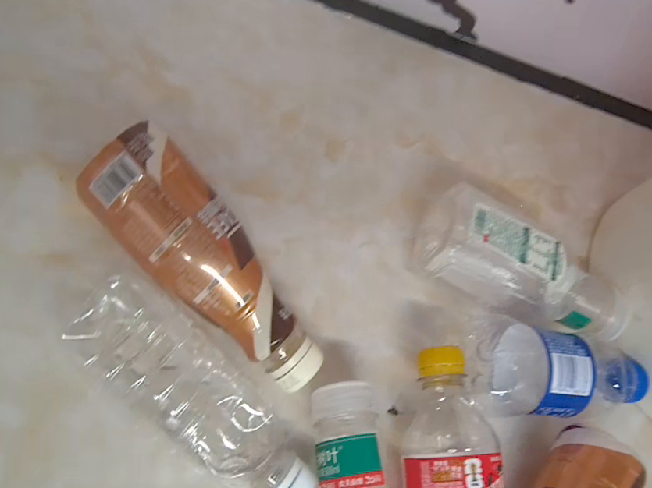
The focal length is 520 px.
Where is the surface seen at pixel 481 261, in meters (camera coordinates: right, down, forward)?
(0.102, 0.012, 0.340)

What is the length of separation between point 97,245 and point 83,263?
0.52 inches

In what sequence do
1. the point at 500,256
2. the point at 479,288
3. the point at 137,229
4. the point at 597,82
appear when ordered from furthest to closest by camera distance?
the point at 597,82
the point at 479,288
the point at 500,256
the point at 137,229

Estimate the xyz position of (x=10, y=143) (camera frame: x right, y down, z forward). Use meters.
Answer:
(-0.189, -0.054, 0.325)

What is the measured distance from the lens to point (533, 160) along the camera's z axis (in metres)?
0.46

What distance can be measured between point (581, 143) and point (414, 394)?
0.28 m

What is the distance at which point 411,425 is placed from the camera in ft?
1.03

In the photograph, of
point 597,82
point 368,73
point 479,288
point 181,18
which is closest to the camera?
point 479,288

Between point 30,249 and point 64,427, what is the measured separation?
0.10m

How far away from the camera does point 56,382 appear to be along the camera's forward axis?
11.38 inches

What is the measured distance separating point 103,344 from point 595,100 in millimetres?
497

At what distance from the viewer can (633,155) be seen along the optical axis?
504 millimetres

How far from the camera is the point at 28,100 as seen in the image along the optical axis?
338 millimetres

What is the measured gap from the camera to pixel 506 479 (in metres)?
0.35

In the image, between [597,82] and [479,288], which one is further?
[597,82]

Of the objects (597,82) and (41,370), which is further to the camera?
(597,82)

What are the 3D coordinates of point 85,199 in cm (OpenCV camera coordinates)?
(-12.2, -2.0, 27.2)

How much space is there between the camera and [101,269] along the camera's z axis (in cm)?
31.7

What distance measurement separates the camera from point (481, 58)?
501 millimetres

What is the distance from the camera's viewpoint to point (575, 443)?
327mm

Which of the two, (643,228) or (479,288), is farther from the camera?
(643,228)

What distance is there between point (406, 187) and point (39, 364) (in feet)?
0.89

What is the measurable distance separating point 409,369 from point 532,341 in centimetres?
8.3
